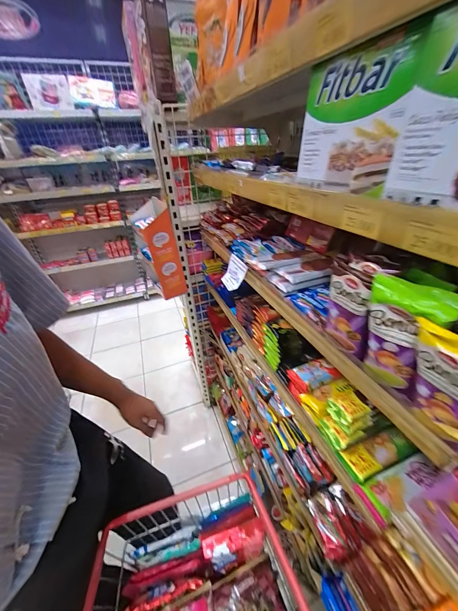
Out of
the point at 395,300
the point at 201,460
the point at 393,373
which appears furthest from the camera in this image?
the point at 201,460

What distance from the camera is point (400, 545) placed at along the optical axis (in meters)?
0.31

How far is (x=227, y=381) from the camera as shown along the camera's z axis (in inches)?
45.13

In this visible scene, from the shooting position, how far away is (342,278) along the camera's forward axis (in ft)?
0.94

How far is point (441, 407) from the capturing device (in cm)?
21.4

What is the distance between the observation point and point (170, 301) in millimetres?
2782

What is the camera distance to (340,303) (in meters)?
0.30

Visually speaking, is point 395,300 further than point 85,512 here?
No

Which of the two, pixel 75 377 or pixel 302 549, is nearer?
pixel 75 377

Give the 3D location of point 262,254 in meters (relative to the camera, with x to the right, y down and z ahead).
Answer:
(0.083, -0.127, 0.585)

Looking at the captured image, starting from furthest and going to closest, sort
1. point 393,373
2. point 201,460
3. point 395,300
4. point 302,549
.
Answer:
point 201,460 > point 302,549 > point 393,373 > point 395,300

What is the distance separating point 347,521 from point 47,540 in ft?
1.90

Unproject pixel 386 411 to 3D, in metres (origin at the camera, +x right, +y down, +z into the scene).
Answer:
(0.199, 0.134, 0.297)

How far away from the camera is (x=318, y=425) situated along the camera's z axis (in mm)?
472

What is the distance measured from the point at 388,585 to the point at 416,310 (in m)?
0.41

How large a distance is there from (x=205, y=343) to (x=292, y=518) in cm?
79.9

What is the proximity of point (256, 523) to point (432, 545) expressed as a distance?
35.5cm

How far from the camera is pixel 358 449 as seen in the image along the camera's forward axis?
1.381ft

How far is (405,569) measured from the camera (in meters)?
0.30

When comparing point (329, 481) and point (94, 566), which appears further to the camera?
point (329, 481)

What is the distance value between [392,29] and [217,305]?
1.03 metres

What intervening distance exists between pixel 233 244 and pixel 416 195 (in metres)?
0.51

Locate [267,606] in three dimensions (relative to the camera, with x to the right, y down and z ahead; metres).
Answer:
(0.078, 0.603, 0.470)
